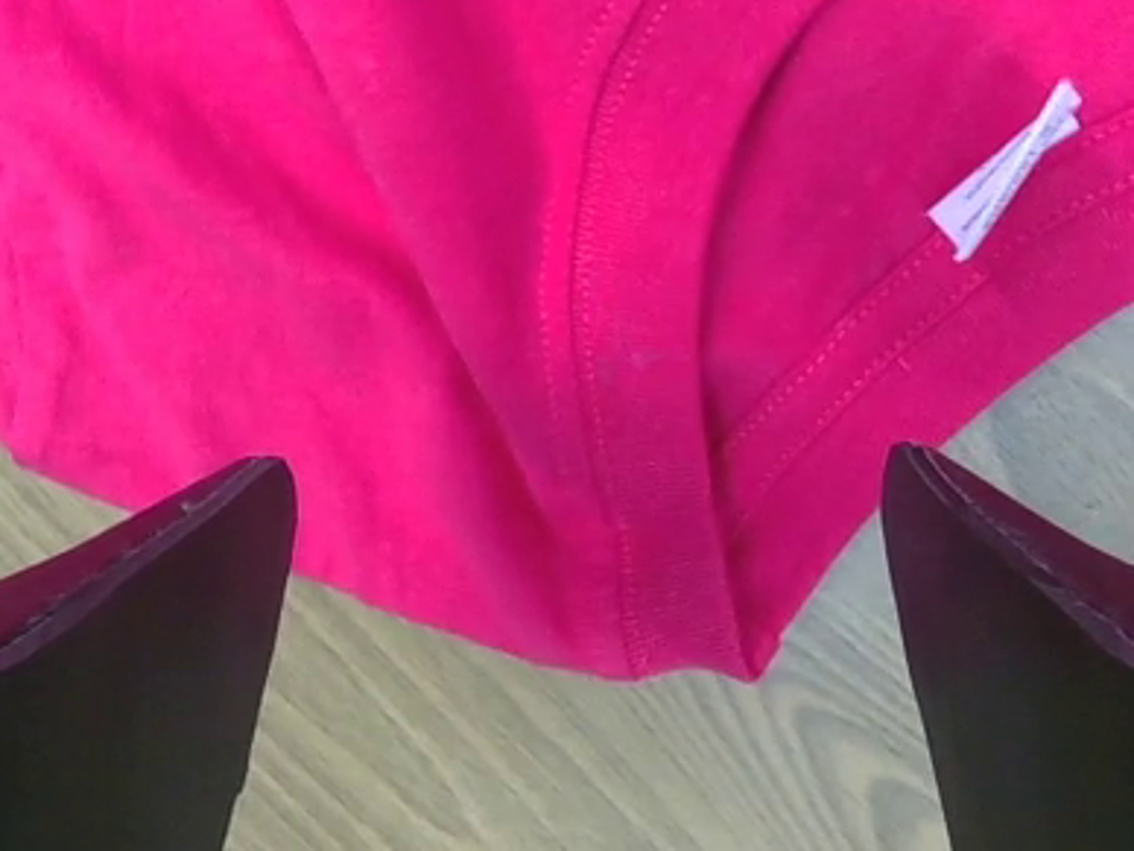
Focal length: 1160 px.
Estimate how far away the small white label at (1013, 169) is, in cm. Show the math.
Actual span ~ 2.7 cm
Edges: (947, 236), (1079, 104)
Span in the image = sqrt((1079 - 947)**2 + (236 - 104)**2) = 187 px
Distance from the camera = focal length * actual span / span in the image = 1160 * 2.7 / 187 = 16.7 cm
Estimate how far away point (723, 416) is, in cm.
19.2
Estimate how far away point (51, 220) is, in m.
0.202
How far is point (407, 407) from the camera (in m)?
0.203
